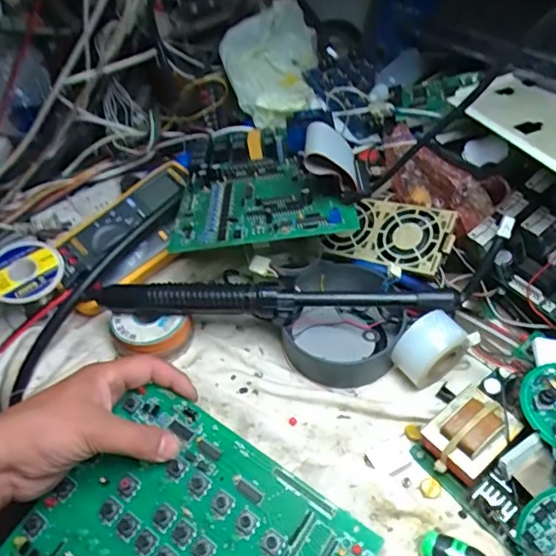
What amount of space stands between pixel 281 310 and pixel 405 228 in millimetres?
148

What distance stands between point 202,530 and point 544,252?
349 mm

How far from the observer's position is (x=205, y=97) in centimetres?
65.1

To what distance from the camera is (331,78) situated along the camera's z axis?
0.63 metres

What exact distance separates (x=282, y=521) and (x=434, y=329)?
0.589 ft

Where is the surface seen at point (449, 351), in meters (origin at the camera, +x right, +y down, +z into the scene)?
(0.135, 0.058, 0.405)

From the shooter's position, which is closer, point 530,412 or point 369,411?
point 530,412

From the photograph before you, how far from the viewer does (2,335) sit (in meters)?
0.48

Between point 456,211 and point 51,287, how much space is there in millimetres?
365

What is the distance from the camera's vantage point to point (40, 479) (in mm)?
341

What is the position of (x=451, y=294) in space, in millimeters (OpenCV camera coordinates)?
(143, 14, 425)

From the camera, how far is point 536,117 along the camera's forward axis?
40.2 centimetres

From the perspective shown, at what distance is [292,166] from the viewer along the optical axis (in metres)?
0.52

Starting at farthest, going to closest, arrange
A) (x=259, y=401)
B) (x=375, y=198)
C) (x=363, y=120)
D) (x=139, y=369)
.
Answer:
(x=363, y=120)
(x=375, y=198)
(x=259, y=401)
(x=139, y=369)

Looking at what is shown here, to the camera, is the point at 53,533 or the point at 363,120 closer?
the point at 53,533

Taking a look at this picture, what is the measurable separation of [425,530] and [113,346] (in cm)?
29.1

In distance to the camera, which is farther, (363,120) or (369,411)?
(363,120)

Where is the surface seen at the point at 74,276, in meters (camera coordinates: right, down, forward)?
(-0.185, -0.001, 0.468)

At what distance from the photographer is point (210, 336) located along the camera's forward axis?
47.6 centimetres

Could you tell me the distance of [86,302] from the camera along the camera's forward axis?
1.537ft

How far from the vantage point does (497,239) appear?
0.42 meters

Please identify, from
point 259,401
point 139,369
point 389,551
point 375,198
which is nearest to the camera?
point 389,551

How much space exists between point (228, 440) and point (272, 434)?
0.04 meters
